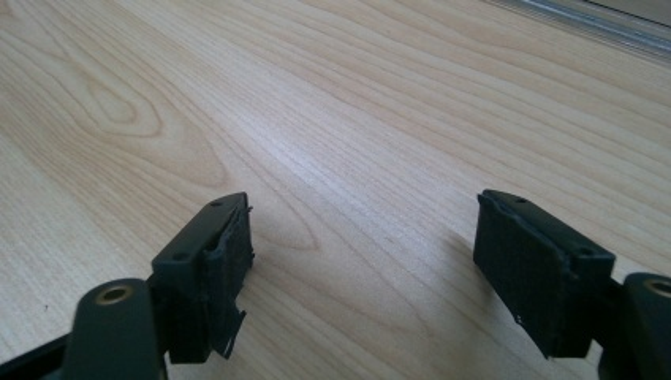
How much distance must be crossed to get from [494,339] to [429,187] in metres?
0.05

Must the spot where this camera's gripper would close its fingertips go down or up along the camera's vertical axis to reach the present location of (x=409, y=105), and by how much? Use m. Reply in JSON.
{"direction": "up", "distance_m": 0.040}

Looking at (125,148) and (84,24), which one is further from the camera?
(84,24)

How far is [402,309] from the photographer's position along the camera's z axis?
0.10m

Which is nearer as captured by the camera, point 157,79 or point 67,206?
point 67,206

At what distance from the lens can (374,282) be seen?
103mm

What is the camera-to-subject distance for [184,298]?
0.06 metres

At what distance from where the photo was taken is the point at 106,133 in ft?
0.42

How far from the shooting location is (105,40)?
0.16m

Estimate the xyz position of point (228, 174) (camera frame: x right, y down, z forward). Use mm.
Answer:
(-37, -5, 120)

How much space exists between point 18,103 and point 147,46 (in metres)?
0.06

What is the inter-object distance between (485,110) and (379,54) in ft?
0.17

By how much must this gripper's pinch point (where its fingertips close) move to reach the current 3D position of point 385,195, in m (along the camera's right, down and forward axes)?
(0.008, -0.005, 0.004)

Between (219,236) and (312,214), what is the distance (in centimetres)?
4.4

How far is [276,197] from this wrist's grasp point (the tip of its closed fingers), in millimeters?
29

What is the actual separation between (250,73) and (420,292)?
0.359 feet

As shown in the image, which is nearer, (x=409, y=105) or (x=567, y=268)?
(x=567, y=268)

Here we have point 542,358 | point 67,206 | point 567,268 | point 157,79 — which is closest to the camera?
point 567,268

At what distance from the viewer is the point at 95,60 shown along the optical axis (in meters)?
0.15

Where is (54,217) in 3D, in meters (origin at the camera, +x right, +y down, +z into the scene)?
(-0.092, 0.009, 0.112)

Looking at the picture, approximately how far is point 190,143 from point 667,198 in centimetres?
16.9

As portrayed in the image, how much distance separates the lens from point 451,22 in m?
0.16

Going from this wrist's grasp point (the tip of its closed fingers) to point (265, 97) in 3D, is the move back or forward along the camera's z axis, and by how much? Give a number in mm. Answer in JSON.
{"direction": "forward", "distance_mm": 26}

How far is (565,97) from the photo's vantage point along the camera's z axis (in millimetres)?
140

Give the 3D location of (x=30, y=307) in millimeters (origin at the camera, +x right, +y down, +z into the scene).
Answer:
(-87, 34, 98)

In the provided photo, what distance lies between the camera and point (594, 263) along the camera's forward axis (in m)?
0.06

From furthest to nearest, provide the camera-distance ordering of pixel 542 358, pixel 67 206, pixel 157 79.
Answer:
pixel 157 79 > pixel 67 206 > pixel 542 358
